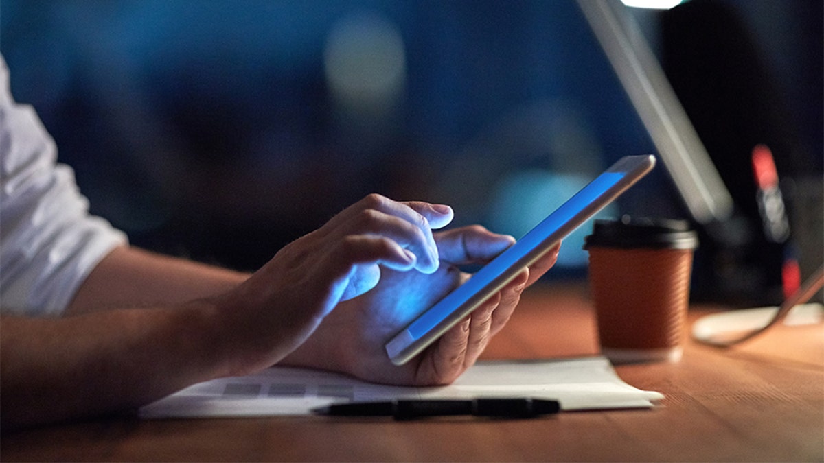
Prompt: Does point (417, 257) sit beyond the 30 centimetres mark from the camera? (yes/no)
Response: Yes.

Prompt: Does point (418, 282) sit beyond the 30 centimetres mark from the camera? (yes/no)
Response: Yes.

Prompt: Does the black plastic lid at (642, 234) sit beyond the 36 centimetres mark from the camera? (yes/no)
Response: Yes.

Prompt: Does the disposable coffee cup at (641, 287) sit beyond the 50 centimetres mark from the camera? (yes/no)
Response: Yes.

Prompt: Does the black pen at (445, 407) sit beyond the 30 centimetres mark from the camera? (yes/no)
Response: Yes.

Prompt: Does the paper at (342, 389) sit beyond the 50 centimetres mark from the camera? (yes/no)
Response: Yes.

